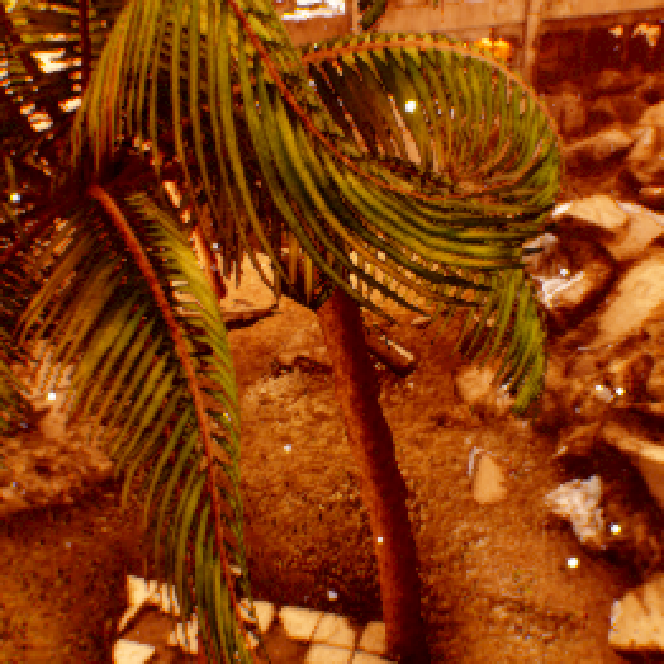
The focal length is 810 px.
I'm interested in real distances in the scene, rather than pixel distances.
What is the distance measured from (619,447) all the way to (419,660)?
12.7ft

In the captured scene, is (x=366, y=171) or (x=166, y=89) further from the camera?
(x=166, y=89)

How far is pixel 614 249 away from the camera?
610 inches

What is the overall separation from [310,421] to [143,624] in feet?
14.9

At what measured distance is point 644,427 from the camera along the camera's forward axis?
11.5 meters

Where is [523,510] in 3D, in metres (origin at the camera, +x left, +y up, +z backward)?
(-2.74, -2.53, -11.50)

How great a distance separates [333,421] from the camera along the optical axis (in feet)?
44.9

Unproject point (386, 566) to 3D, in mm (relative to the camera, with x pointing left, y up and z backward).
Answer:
(-592, -2479, -8645)

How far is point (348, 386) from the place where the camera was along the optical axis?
22.9 ft

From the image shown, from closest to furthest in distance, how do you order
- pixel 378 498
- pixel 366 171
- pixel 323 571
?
1. pixel 366 171
2. pixel 378 498
3. pixel 323 571

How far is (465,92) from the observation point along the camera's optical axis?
3675 mm

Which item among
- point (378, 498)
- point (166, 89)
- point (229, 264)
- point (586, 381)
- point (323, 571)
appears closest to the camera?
point (166, 89)

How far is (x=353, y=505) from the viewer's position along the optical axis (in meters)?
12.0

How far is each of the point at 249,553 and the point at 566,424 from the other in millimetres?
5290

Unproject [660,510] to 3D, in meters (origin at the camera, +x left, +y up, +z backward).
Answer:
(-4.24, -2.29, -10.36)

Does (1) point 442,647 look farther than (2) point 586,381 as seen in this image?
No

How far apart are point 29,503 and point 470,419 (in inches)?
276

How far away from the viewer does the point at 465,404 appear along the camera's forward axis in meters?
13.8

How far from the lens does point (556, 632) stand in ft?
32.3

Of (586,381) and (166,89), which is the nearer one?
(166,89)

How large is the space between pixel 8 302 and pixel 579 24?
2241 centimetres

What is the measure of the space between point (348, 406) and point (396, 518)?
1654mm

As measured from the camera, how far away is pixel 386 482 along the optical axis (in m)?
7.79
